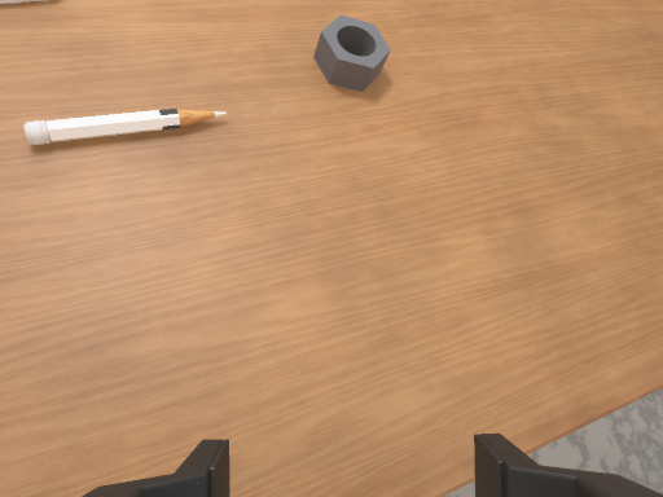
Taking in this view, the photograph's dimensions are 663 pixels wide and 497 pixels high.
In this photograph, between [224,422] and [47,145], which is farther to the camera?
[47,145]

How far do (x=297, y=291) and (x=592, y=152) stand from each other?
0.243 m

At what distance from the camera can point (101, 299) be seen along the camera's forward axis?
20.8 cm

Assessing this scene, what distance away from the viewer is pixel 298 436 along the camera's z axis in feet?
0.675

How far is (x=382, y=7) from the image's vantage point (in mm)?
345

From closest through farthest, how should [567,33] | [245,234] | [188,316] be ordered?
[188,316] → [245,234] → [567,33]

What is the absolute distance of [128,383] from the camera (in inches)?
7.75

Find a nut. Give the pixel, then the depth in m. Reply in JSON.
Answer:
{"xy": [356, 43], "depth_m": 0.308}

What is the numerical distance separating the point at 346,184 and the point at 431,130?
0.077 meters

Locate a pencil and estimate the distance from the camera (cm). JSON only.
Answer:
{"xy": [113, 124], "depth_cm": 23.5}

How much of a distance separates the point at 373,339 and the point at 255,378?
0.060 meters

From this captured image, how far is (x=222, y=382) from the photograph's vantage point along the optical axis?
20.7cm

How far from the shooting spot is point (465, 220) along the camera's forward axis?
0.281 metres

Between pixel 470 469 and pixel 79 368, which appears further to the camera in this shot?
pixel 470 469

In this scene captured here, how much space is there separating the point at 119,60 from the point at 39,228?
108 mm

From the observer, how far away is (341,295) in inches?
9.42

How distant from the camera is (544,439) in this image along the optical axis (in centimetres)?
23.6

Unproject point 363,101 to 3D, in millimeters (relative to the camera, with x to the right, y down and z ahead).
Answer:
(20, -92, 300)

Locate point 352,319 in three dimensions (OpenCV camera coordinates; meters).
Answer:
(0.010, 0.035, 0.236)
